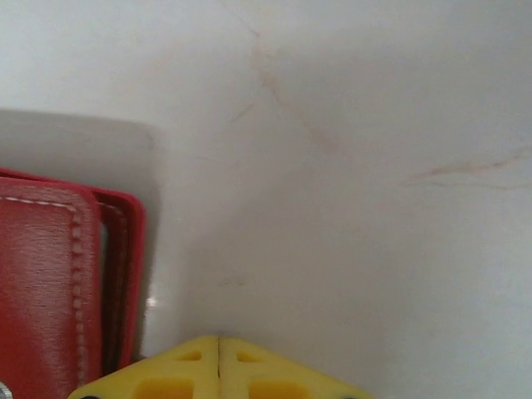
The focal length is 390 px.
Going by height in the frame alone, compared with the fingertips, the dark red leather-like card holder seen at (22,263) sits higher.
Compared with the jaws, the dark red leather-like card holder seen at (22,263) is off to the left.
